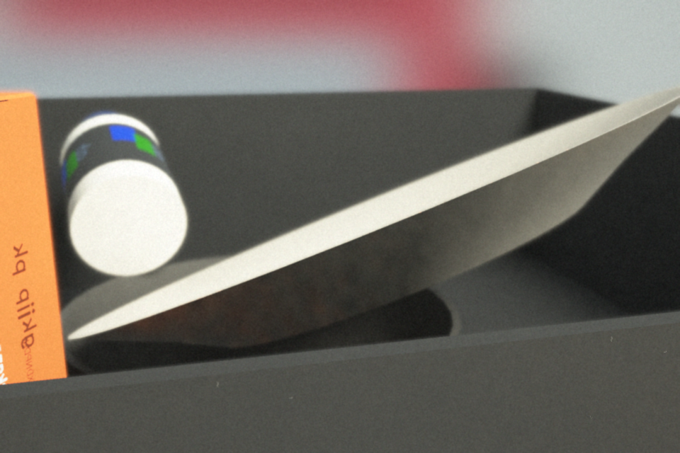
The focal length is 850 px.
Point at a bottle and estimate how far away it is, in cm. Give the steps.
Pixel: (120, 196)
Opposite edges: (67, 213), (169, 172)
Span in the image = √((169 − 67)² + (213 − 172)²) = 110 px
True span ≈ 4.8 cm
Distance from the camera = focal length × true span / span in the image = 850 × 4.8 / 110 = 37.1 cm
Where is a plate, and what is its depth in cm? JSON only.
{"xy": [396, 245], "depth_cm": 21.2}
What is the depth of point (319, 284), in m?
0.22
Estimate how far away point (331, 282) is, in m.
0.22
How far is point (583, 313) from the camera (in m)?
0.49
